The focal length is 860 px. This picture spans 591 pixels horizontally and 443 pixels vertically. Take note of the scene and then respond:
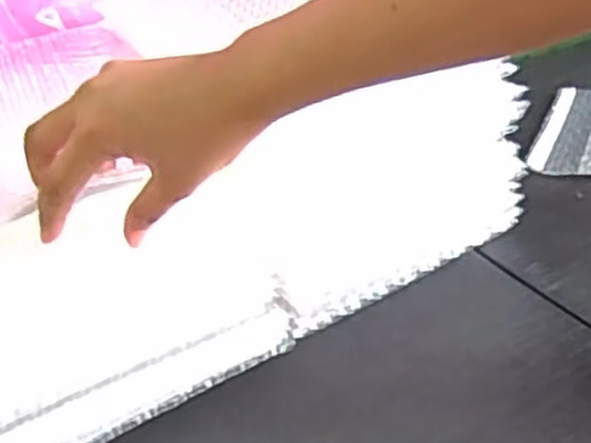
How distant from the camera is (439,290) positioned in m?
0.572

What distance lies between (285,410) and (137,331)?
3.75 inches

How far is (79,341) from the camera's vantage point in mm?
495

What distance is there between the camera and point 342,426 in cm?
47.8

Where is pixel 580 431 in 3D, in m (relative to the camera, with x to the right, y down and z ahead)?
(0.145, 0.107, 0.437)

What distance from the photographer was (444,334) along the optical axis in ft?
1.741

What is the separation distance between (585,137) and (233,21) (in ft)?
1.049

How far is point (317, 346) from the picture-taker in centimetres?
54.4

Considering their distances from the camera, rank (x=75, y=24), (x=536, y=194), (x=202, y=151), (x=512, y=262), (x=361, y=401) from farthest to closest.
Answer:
(x=75, y=24)
(x=536, y=194)
(x=512, y=262)
(x=361, y=401)
(x=202, y=151)

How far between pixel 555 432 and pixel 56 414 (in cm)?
26.7

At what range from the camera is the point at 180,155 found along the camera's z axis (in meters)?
0.427

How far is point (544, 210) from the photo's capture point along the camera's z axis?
63.6 cm

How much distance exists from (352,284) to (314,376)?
71mm

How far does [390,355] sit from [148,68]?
222 mm

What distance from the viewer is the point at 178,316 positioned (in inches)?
20.33

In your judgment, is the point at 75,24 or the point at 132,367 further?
the point at 75,24

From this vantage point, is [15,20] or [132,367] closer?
[132,367]

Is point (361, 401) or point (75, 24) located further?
point (75, 24)

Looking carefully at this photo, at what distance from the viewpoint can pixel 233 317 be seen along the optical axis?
1.743 feet

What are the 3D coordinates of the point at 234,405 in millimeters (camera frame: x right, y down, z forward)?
(-33, 105, 510)

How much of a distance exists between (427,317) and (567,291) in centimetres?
9.1

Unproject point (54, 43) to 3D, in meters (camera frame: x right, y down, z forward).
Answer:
(-0.190, -0.142, 0.693)

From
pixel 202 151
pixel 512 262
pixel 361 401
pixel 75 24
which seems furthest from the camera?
pixel 75 24
